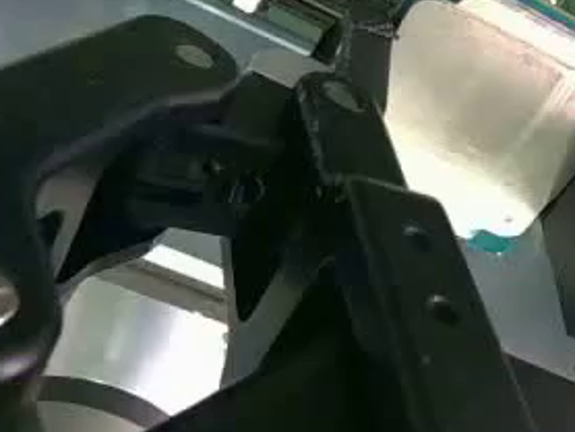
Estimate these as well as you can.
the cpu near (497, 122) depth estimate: 14 centimeters
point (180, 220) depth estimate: 11 centimeters
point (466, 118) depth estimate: 14 centimeters
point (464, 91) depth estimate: 14 centimeters
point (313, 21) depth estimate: 34 centimeters
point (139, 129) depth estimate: 9 centimeters
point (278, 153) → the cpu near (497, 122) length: 5 centimeters
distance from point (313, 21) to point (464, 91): 21 centimeters
